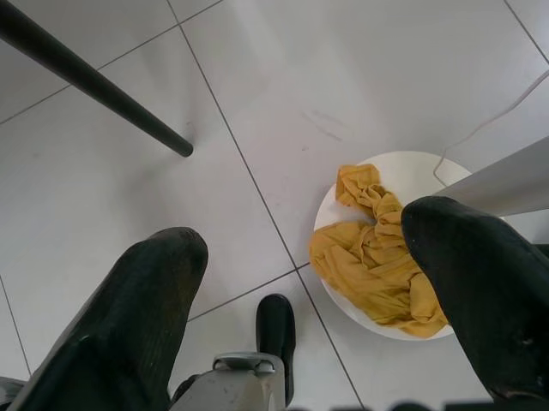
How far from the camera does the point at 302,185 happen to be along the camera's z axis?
66.4 cm

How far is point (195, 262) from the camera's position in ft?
0.313

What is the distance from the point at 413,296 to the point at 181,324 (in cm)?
46.5

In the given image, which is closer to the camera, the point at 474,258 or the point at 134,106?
the point at 474,258

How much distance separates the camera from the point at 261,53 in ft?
2.358

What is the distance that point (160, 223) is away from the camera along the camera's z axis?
0.668 metres

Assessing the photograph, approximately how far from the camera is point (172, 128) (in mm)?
698

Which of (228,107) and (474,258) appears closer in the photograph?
(474,258)

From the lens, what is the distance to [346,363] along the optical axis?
0.633 m

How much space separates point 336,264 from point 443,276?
45.0 centimetres

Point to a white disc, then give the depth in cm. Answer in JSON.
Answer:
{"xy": [429, 170], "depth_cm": 63.4}

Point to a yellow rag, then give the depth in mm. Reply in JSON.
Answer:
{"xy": [377, 258], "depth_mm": 508}

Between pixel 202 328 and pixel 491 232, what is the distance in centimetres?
61.9

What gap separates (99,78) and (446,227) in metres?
0.408

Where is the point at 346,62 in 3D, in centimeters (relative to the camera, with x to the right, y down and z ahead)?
(14.1, -27.2, 71.0)

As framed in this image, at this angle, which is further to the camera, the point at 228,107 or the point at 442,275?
the point at 228,107

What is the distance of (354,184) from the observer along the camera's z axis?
22.56 inches

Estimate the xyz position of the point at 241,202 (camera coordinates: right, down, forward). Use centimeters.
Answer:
(-6.1, 0.3, 66.5)

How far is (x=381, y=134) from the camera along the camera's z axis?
668mm
